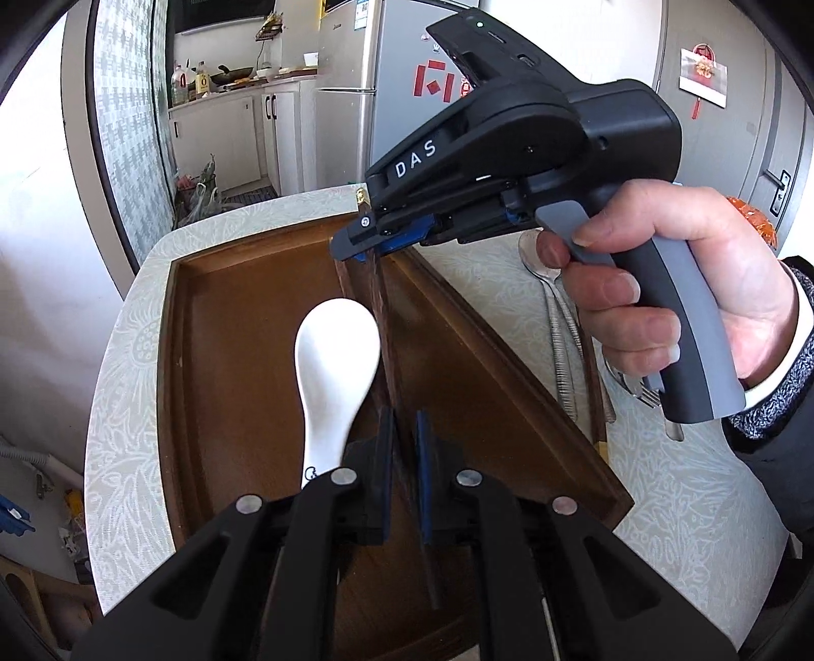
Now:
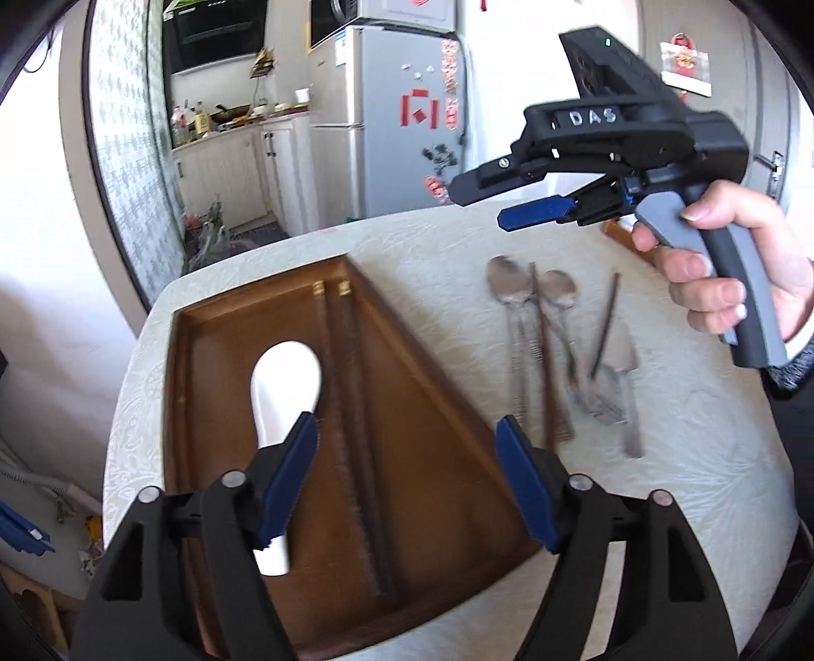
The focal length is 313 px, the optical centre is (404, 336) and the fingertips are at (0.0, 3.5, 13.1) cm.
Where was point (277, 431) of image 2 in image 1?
[327, 400]
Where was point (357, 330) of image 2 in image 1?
[385, 290]
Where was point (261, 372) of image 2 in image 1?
[305, 331]
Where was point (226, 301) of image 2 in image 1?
[233, 251]
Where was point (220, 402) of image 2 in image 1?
[226, 364]
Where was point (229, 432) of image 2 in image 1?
[240, 400]
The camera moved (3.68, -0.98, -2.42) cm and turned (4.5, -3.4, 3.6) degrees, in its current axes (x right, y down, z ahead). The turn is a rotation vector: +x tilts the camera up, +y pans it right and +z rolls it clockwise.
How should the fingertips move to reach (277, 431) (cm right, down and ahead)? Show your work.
Match in image 1: (327, 400)
Lens distortion: too large to triangulate
Depth ≈ 15.7 cm
Right of the camera ≈ -7.0 cm
Down from the camera ≈ 5.2 cm
Offset = (right, down, depth) - fingertips = (-7.0, 5.2, 15.7) - (0.0, 3.5, 13.1) = (-7.0, 1.7, 2.6) cm
If I closed now, would that point be between the fingertips? no
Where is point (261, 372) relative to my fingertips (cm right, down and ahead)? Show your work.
Match in image 1: (305, 331)
Lens distortion: too large to triangulate
Depth ≈ 17.5 cm
Right of the camera ≈ -8.7 cm
Down from the camera ≈ 2.2 cm
Offset = (right, down, depth) - fingertips = (-8.7, 2.2, 17.5) - (0.0, 3.5, 13.1) = (-8.7, -1.3, 4.4) cm
If I closed now, would that point be between the fingertips? no
